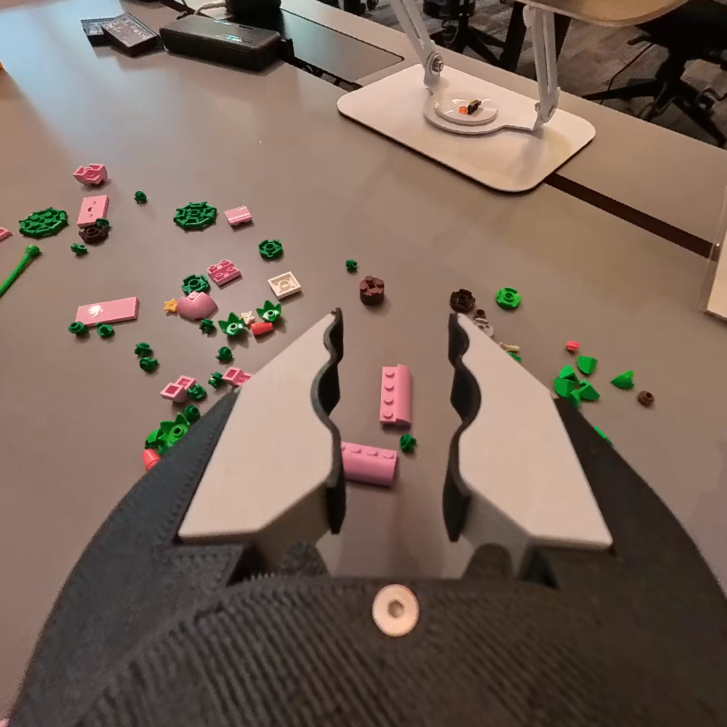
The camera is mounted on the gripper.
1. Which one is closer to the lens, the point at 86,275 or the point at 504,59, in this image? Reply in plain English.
The point at 86,275 is the nearer one.
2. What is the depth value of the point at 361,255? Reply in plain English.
Close to 0.26 metres.
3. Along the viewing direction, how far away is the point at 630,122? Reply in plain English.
It's about 0.36 metres away.
